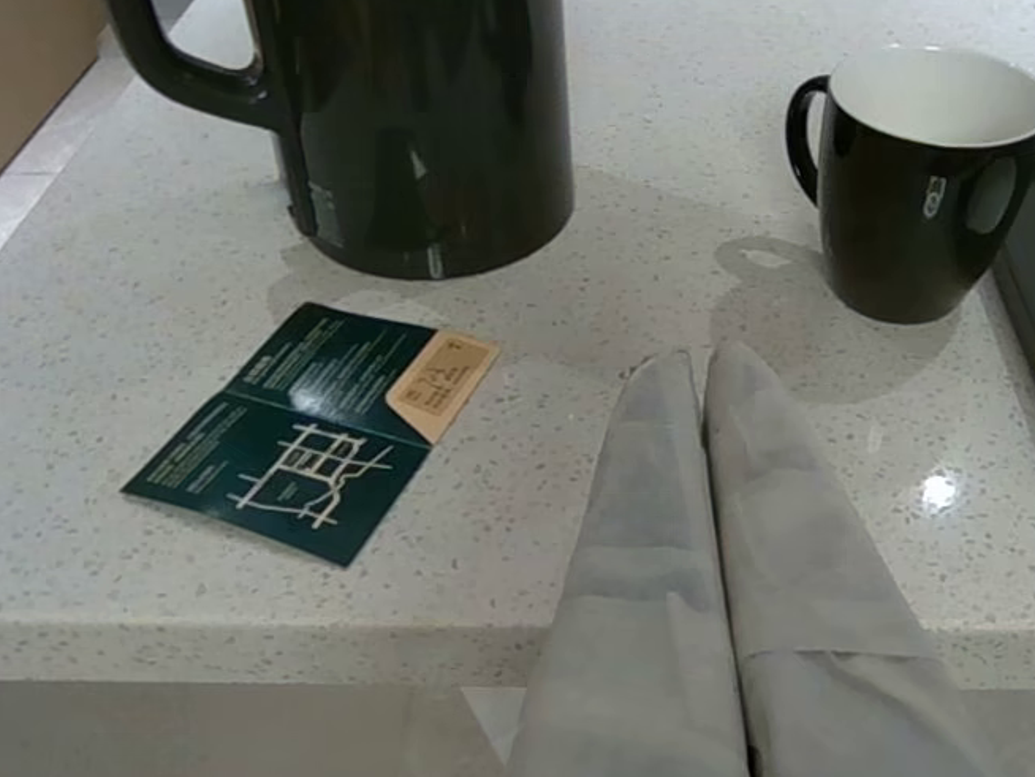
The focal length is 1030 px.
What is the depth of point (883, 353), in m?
0.452
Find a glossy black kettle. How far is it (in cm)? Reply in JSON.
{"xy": [402, 83], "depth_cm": 42.8}
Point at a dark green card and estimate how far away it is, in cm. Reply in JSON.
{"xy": [304, 447], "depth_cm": 40.4}
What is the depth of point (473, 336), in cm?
45.8
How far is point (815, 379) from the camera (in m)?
0.440
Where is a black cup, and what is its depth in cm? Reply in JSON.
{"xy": [937, 117], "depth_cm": 45.3}
